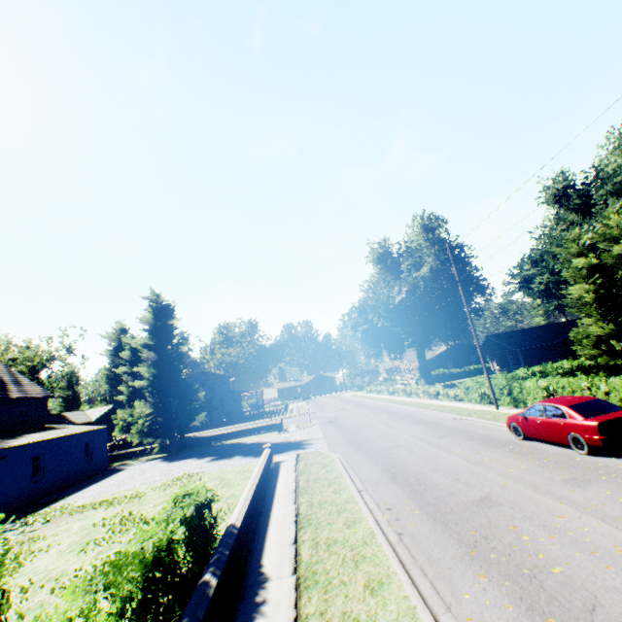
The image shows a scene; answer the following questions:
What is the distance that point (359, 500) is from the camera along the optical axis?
9742mm

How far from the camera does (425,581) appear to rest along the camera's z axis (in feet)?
18.8

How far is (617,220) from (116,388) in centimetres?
8413

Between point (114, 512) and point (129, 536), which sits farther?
point (114, 512)

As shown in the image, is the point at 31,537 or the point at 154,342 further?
the point at 154,342

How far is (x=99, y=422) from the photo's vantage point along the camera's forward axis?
5616 cm

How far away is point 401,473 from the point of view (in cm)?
1175

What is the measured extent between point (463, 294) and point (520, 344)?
756 inches

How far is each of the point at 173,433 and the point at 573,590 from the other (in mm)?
31637

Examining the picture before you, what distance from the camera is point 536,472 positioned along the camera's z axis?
958 cm

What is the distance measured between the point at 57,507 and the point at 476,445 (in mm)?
21065

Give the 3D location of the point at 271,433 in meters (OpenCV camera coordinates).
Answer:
(-3.72, 11.61, 29.36)

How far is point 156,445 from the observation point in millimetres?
30406

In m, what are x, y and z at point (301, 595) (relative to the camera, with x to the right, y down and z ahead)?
(-0.17, 5.31, 5.80)

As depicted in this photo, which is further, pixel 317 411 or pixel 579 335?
pixel 317 411

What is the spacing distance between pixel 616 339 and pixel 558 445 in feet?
65.0

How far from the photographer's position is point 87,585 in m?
4.59

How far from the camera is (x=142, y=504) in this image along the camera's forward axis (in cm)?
1391

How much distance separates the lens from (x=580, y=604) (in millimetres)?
4637

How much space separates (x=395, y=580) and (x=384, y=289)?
42516 mm

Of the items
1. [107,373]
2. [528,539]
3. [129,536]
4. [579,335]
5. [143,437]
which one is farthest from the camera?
[107,373]

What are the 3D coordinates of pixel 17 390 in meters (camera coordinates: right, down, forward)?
(-24.17, 6.53, 25.66)

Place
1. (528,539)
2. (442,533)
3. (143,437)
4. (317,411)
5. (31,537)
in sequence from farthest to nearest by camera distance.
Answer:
(317,411), (143,437), (31,537), (442,533), (528,539)
